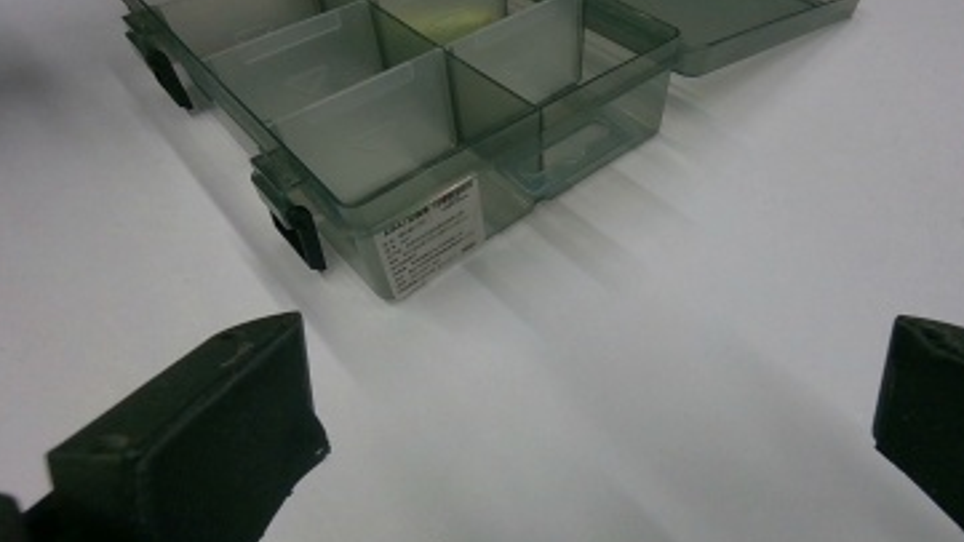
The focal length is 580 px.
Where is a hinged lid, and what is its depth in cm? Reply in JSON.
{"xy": [735, 17], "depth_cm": 28.0}
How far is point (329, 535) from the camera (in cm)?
13.7
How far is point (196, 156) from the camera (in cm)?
22.5
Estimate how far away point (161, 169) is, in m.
0.220
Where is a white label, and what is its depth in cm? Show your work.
Position in the image: (420, 244)
Endpoints: (385, 269), (479, 202)
Size in pixels = √((479 − 385)² + (269 − 202)²) = 115 px
True size ≈ 3.4 cm
Depth = focal length × true size ÷ size in pixels = 580 × 3.4 ÷ 115 = 17.1 cm
